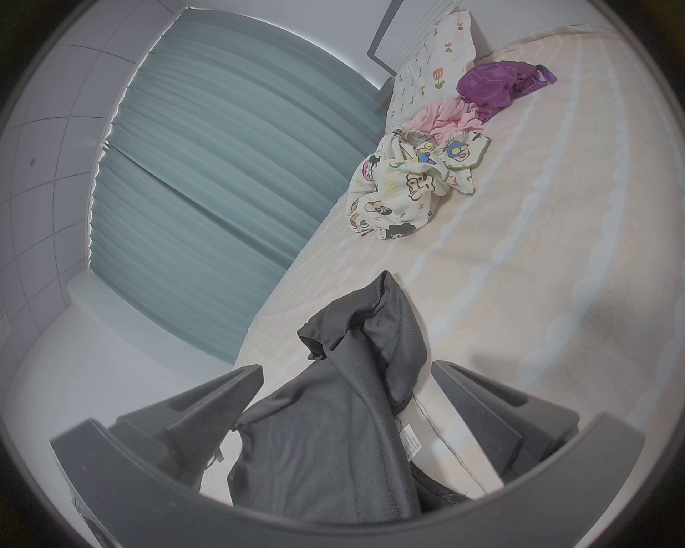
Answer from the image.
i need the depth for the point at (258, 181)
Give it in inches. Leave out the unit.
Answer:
49.9
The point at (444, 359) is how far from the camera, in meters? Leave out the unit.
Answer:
0.126
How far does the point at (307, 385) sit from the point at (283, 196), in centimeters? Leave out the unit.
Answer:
141.8
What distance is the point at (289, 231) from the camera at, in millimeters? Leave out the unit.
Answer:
1480
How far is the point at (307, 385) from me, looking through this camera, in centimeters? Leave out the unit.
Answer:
22.1
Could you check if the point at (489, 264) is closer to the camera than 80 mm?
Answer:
No.
